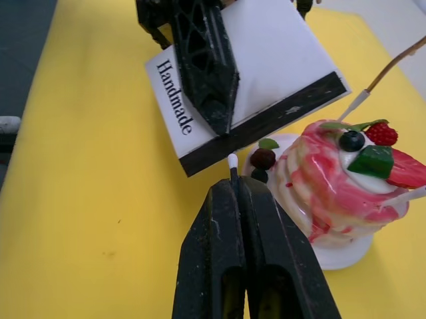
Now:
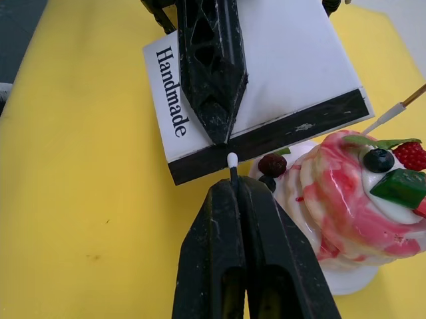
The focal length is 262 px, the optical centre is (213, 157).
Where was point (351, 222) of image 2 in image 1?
[334, 198]
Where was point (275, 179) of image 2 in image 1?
[267, 171]
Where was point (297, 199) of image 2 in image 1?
[287, 185]
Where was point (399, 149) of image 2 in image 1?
[369, 129]
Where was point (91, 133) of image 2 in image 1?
[97, 146]
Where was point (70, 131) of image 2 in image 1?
[79, 146]
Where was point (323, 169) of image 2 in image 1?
[305, 154]
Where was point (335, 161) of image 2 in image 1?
[315, 146]
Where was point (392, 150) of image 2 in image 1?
[364, 131]
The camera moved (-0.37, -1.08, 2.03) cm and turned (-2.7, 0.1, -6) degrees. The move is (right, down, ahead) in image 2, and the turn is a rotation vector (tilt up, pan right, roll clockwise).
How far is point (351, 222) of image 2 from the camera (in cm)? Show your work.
Same point in image 1: (334, 198)
Lens distortion: small
Without the rotation = (334, 198) rotated by (2.7, -0.1, 6) degrees = (328, 198)
Parallax in y = 198 − 222 = -24 px
Pixels from centre = 198 − 157 = 41 px
Depth = (focal length × move down − pixels from centre × move ahead) ÷ parallax = (262 × (-1.08) − 41 × 2.03) ÷ (-24) = (-282.96 − 83.23) ÷ (-24) = -366.19 ÷ (-24) = 15.3 cm
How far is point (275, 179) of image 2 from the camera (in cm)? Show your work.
Same point in image 1: (267, 171)
Lens distortion: small
Without the rotation = (267, 171) rotated by (2.7, -0.1, 6) degrees = (265, 164)
Parallax in y = 164 − 179 = -15 px
Pixels from centre = 164 − 157 = 7 px
Depth = (focal length × move down − pixels from centre × move ahead) ÷ parallax = (262 × (-1.08) − 7 × 2.03) ÷ (-15) = (-282.96 − 14.21) ÷ (-15) = -297.17 ÷ (-15) = 19.8 cm
